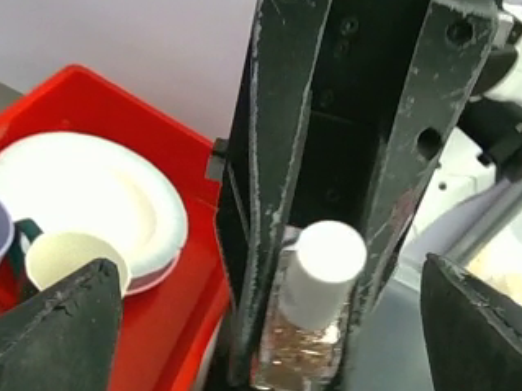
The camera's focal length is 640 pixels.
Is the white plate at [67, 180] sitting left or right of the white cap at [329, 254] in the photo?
Left
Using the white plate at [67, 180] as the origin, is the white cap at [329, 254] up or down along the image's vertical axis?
Down
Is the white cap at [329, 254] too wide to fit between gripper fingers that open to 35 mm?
No
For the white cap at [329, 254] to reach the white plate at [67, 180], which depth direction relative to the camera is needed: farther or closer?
Farther
